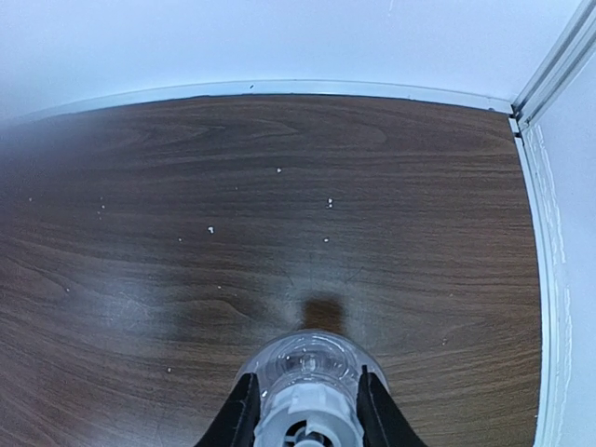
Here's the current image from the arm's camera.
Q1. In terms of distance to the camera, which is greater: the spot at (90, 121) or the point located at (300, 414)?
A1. When the spot at (90, 121) and the point located at (300, 414) are compared by camera distance, the farther is the spot at (90, 121).

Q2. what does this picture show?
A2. a clear, rounded object with a whitish ring sits between black gripper fingers over a dark brown wood-grain surface.

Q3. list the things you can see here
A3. a dark wood-look surface with small pale specks, white walls with pale trim, a clear rounded object, and black gripper fingers.

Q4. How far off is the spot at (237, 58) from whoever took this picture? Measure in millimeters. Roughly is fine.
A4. The camera's distance to the spot at (237, 58) comes out to 314 millimetres.

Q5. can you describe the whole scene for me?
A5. the camera looks down at a dark brown wood-grain surface dotted with a few small pale specks, with white walls and trim along the top and right. at the bottom, two black gripper fingers are on either side of a clear, rounded object with a whitish ring. the rest of the surface is mostly empty.

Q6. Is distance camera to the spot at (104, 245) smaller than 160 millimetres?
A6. Nope

